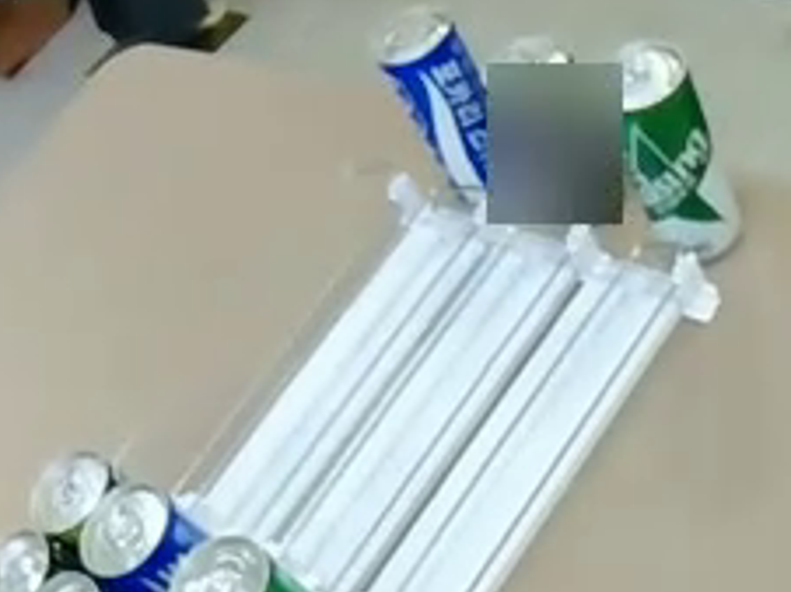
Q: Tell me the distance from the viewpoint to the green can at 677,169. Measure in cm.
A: 67
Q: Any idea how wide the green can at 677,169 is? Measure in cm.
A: 5
